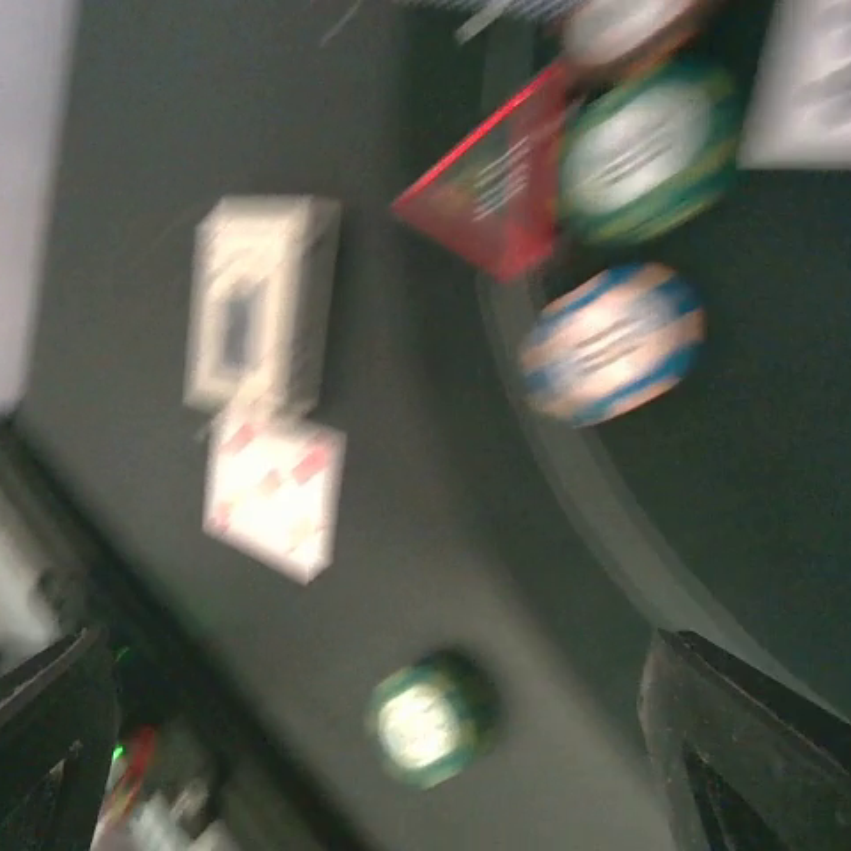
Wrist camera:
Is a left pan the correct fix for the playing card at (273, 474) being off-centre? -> yes
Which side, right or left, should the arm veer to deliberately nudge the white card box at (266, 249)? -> left
